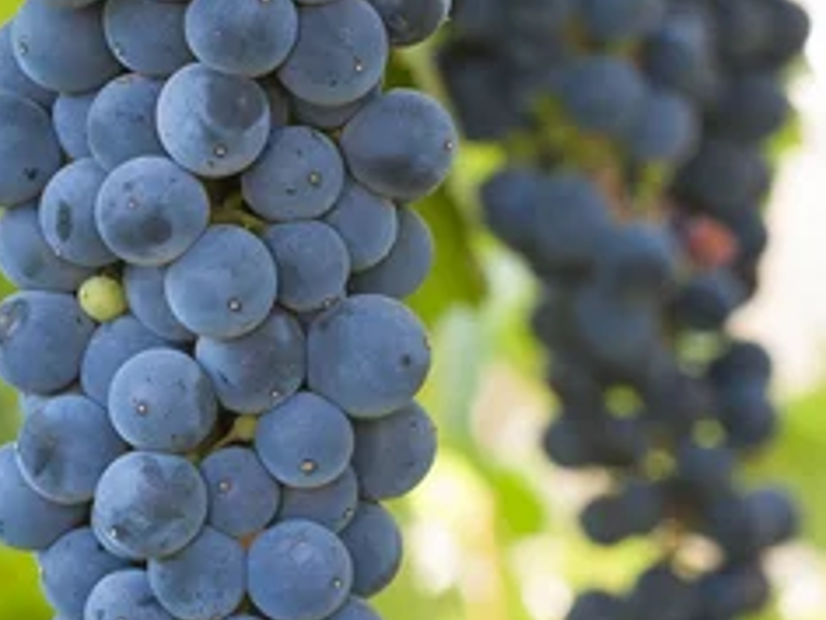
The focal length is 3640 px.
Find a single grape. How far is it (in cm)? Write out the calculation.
Location: (369, 355)
Edge pixels: (309, 331), (425, 376)
Size in the image = sqrt((425 - 309)^2 + (376 - 331)^2) = 124 px
Physical size: about 1.4 cm
Distance = focal length * physical size / size in the image = 3640 * 1.4 / 124 = 41.1 cm
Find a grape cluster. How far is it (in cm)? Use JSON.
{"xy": [225, 120], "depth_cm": 41.2}
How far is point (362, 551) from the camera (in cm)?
42.7
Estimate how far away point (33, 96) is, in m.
0.443
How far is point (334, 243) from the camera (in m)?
0.420
